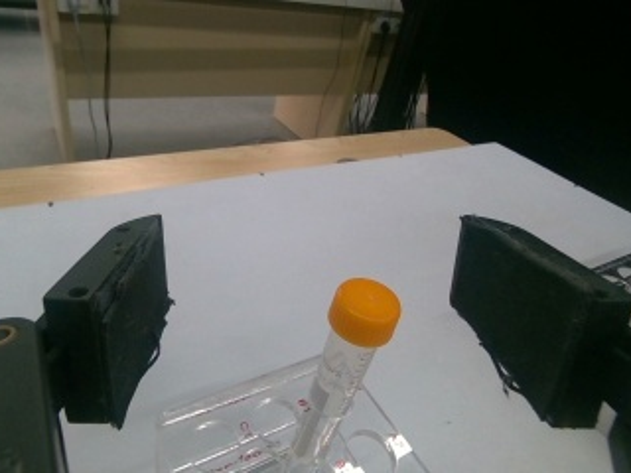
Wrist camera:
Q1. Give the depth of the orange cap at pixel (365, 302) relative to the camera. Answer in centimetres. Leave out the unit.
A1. 13.3

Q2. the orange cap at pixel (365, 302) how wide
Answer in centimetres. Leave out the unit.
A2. 2.0

